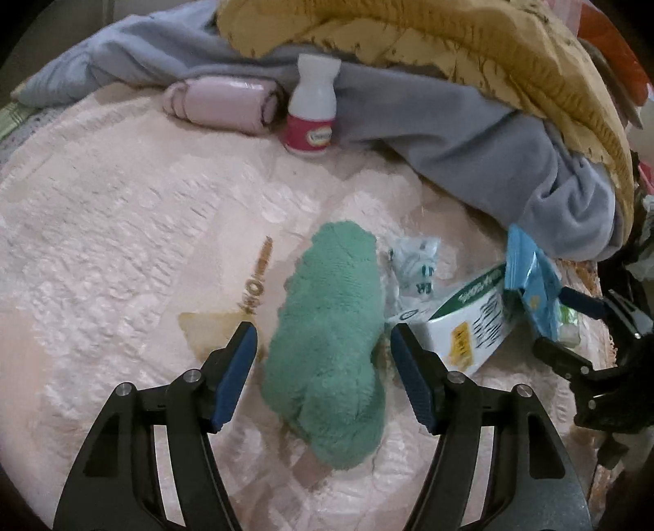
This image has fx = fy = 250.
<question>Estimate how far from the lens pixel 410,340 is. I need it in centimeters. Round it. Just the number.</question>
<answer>10</answer>
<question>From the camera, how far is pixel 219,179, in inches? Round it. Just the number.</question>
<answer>7</answer>
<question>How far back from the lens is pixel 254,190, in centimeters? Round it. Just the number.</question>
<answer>19</answer>
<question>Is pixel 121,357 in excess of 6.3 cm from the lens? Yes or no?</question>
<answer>Yes</answer>
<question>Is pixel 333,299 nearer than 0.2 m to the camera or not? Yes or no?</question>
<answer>Yes</answer>
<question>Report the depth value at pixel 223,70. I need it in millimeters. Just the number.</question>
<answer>210</answer>
